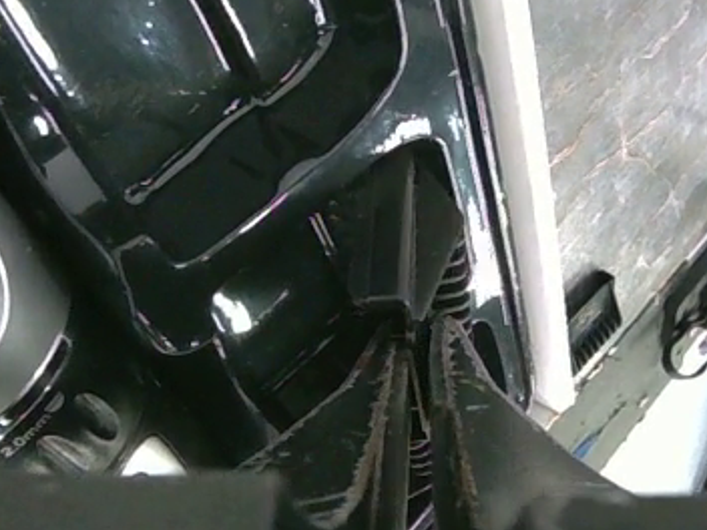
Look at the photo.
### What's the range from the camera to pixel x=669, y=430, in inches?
About 23.1 inches from the camera.

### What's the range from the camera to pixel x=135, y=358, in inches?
About 4.9 inches from the camera.

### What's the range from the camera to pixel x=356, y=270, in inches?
About 5.2 inches from the camera.

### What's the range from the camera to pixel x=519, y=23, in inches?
About 5.2 inches from the camera.

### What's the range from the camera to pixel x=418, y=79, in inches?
About 5.1 inches from the camera.

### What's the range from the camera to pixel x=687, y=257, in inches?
About 18.1 inches from the camera.

